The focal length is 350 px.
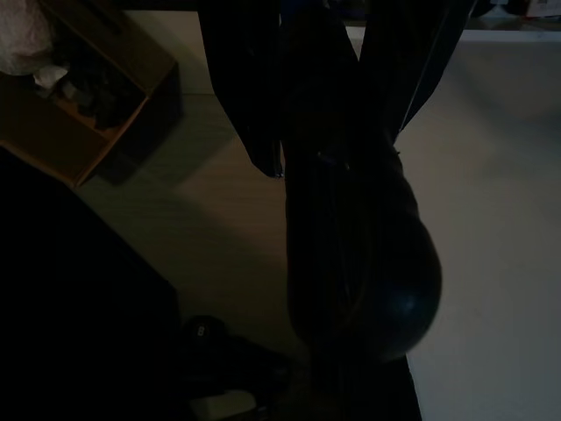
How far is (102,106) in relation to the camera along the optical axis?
0.649 meters

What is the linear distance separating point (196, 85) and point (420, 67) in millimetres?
709

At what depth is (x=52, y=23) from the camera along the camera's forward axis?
0.534 metres

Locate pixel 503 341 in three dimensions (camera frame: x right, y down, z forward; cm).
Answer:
(12.0, 6.8, 18.4)

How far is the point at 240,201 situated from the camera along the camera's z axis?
852 millimetres

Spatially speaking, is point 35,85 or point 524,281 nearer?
point 524,281

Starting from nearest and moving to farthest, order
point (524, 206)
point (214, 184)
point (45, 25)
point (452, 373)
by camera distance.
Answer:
point (452, 373) < point (524, 206) < point (45, 25) < point (214, 184)

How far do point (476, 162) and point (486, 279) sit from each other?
140mm

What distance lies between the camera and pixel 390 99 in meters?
0.072

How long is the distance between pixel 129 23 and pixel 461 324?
0.681 meters

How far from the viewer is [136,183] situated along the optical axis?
2.745 feet

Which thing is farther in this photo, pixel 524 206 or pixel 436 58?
pixel 524 206

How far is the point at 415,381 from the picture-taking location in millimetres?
166

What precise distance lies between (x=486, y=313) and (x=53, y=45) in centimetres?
69.1

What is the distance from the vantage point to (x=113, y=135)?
2.342 feet

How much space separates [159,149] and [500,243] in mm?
723

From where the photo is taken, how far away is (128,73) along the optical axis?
533mm

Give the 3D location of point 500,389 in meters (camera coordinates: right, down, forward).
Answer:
(0.107, 0.085, 0.165)

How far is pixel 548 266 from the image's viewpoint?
0.731ft

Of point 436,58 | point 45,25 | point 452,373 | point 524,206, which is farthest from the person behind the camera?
point 45,25

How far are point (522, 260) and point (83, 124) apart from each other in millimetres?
781

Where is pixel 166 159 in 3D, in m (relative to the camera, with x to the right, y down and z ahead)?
(-0.269, -0.131, 0.802)
